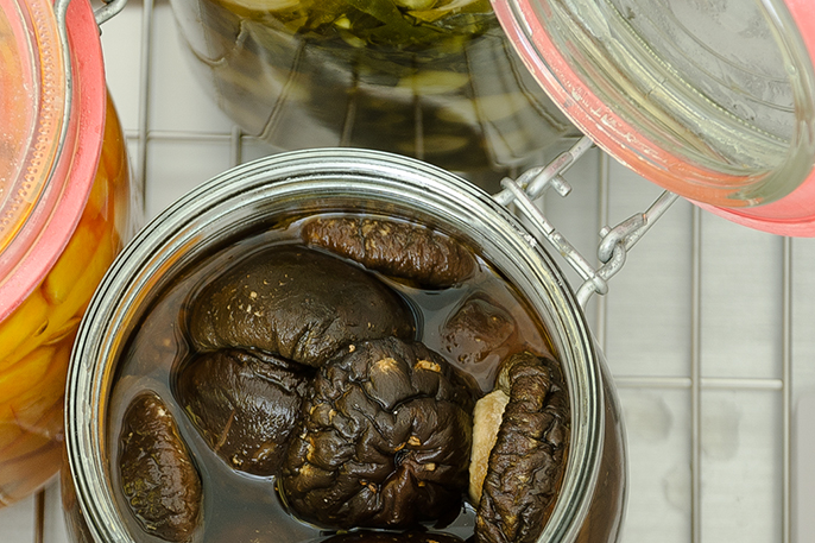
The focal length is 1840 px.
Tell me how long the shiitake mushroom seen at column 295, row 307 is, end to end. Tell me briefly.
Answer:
It comes to about 41 millimetres.
